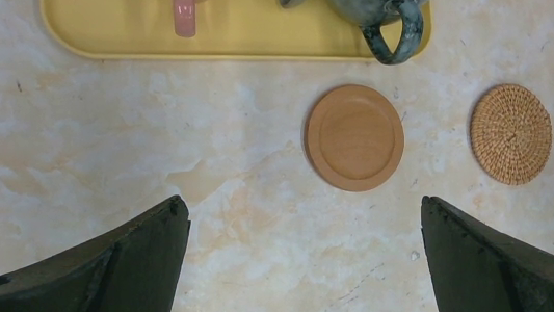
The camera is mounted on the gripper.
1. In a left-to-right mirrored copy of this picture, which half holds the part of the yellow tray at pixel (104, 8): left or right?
right
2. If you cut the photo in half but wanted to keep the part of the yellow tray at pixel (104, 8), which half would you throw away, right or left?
right
